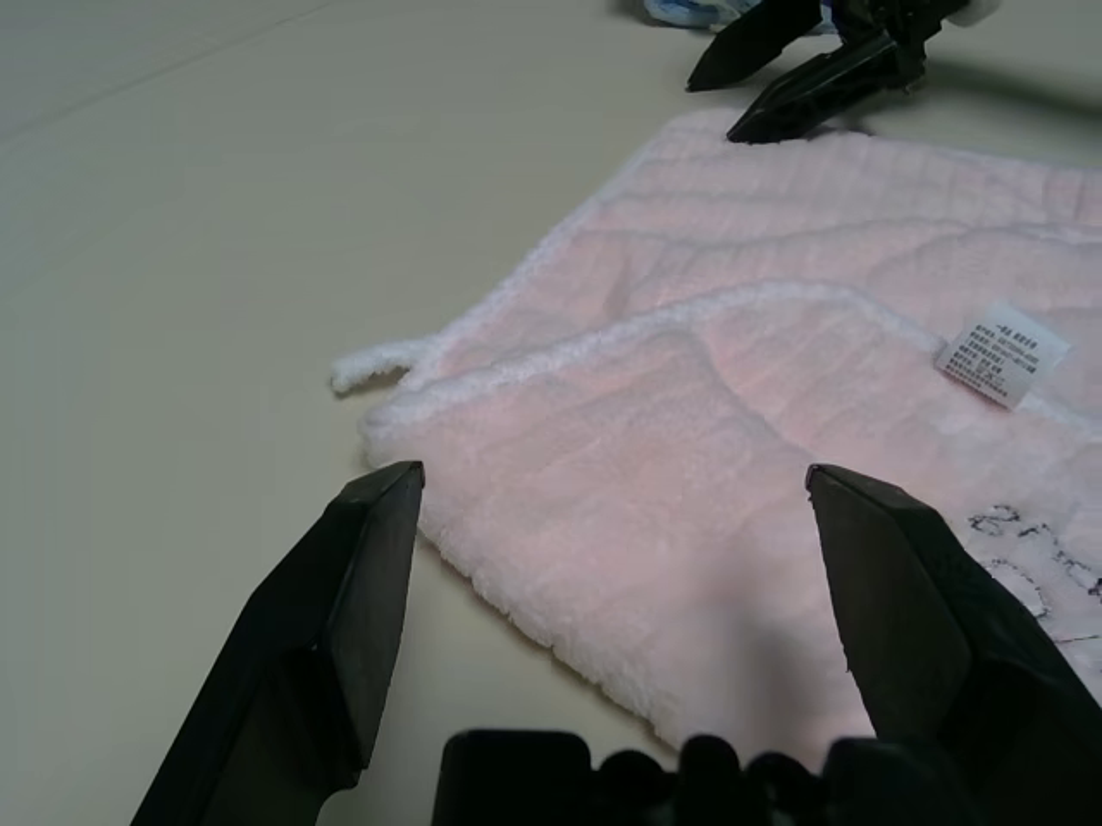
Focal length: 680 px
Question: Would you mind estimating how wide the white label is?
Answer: 2.8cm

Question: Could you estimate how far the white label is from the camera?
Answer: 21.7cm

